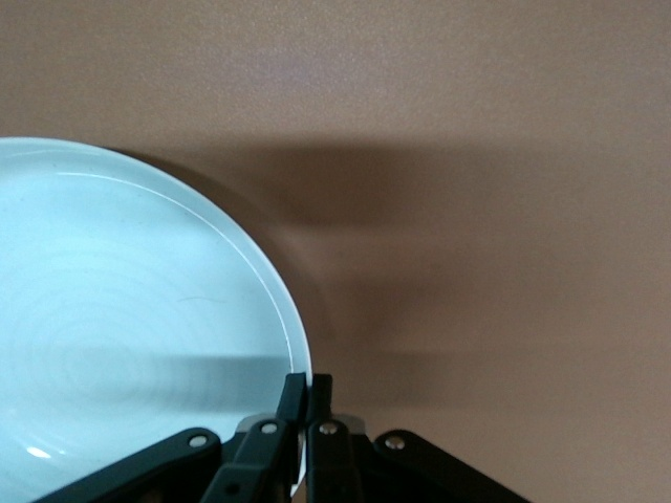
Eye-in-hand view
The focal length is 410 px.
depth to the surface at (x=574, y=380): 177 millimeters.
3D distance between the surface at (x=369, y=180) and the surface at (x=112, y=346): 120 millimeters.
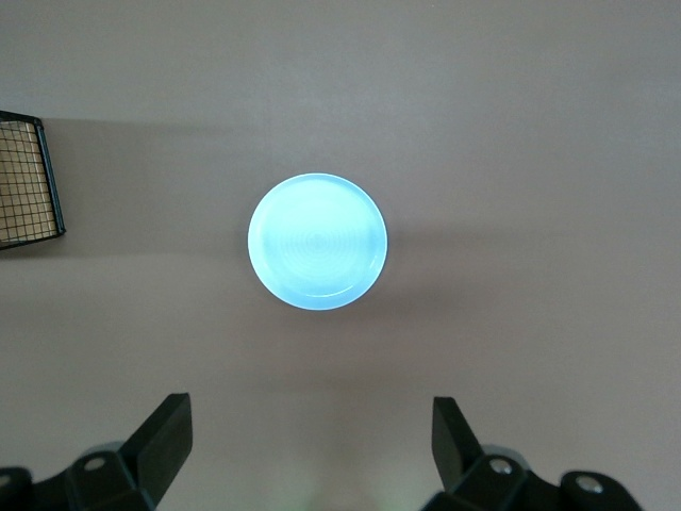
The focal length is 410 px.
depth to the surface at (x=336, y=224): 557 millimeters.
3D distance between the surface at (x=66, y=311) and the surface at (x=336, y=224): 417 millimeters.
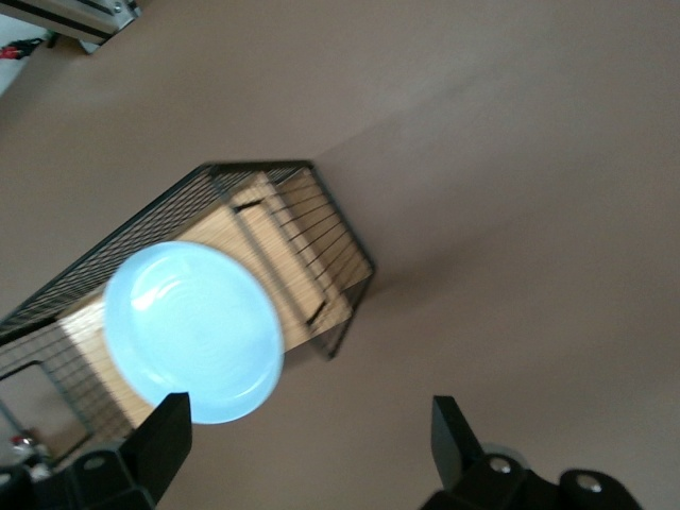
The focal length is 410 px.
depth to the surface at (x=215, y=70): 499 millimeters.
3D distance between the surface at (x=306, y=383) and the surface at (x=423, y=387): 162 millimeters.
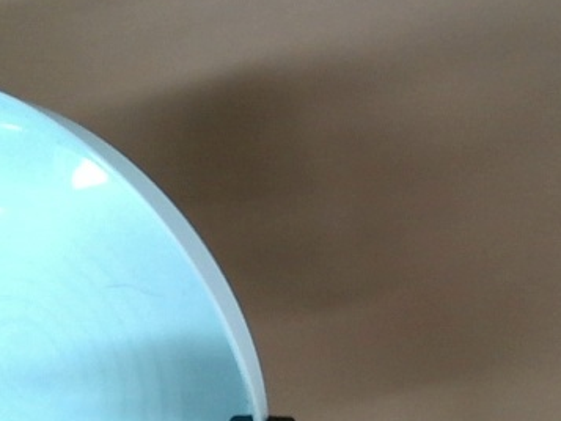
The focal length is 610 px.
depth to the surface at (x=5, y=102): 149 millimeters.
3D distance between the surface at (x=318, y=194) and the surface at (x=5, y=102): 354 millimeters.
